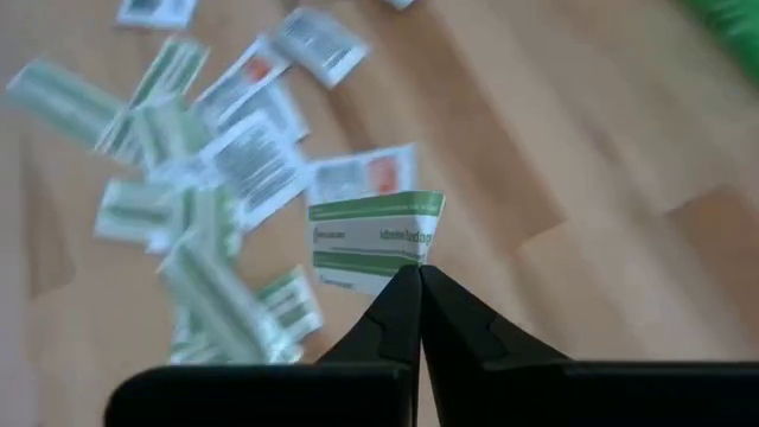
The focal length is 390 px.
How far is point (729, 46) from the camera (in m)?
0.209
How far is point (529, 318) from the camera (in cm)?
19.4
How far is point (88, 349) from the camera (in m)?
0.219
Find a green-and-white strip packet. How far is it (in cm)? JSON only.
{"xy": [243, 330], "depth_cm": 20.9}
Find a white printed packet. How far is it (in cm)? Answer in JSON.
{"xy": [370, 173], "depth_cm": 22.0}
